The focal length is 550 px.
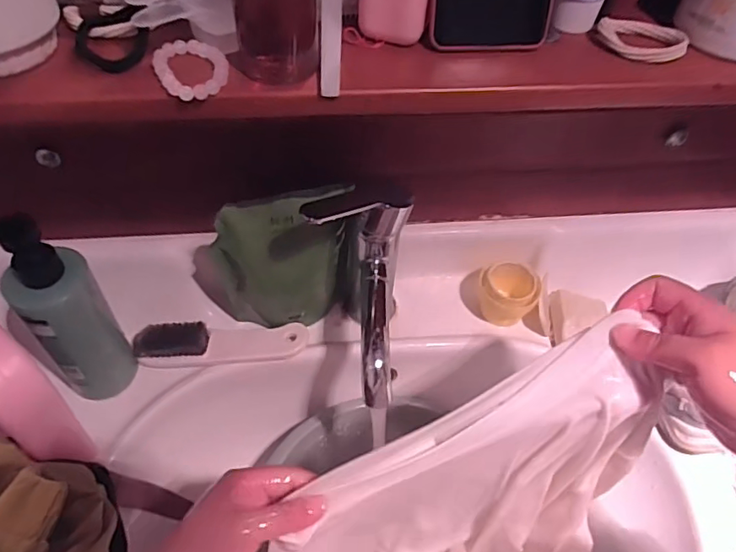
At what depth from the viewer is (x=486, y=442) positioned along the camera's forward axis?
1.173ft

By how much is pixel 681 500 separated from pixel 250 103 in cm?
49.6

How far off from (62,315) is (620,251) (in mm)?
537

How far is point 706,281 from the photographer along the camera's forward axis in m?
0.59

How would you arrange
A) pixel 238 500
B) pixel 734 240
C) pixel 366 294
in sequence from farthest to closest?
1. pixel 734 240
2. pixel 366 294
3. pixel 238 500

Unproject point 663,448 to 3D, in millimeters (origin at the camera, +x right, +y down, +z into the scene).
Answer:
(278, 162, 515)

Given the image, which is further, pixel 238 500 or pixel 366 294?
pixel 366 294

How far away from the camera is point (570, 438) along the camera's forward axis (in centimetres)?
35.2

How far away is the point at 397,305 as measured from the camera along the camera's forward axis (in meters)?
0.58

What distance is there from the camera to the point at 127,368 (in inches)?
20.71

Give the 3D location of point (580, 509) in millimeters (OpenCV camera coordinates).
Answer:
(163, 179, 420)

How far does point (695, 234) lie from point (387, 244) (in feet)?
1.14

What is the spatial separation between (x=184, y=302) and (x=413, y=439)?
303 millimetres

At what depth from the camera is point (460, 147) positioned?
49.5 cm

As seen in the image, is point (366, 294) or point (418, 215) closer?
point (366, 294)

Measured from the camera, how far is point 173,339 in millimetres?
534

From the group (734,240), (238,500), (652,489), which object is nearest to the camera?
(238,500)

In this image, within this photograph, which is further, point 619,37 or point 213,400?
point 213,400

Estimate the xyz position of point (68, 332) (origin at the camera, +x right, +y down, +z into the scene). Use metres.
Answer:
(-0.241, 0.046, 0.442)

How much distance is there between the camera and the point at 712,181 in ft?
1.76

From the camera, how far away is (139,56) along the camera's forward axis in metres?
0.32

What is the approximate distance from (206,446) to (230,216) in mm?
255

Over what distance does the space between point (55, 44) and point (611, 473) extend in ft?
1.53
